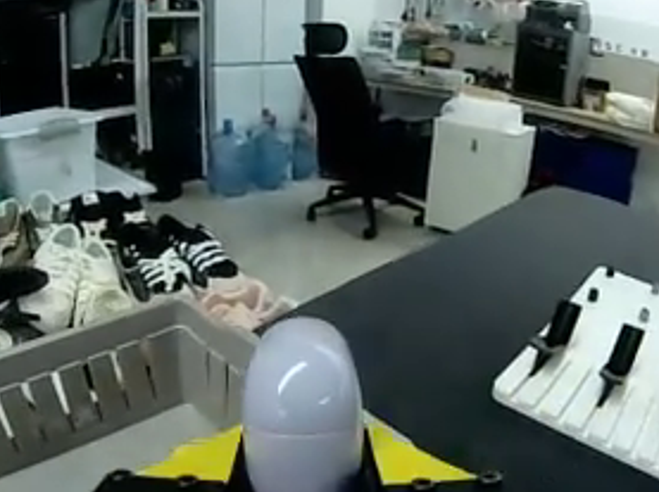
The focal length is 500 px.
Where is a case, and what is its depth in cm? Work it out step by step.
Pixel: (300, 414)
Endpoints: (243, 438), (365, 438)
Span in pixels = 365 - 243 = 122 px
Actual span ≈ 2.4 cm
Distance from the camera = focal length · actual span / span in pixels = 500 · 2.4 / 122 = 9.8 cm
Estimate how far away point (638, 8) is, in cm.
242.3
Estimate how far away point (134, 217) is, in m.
1.13
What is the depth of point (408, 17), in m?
3.74
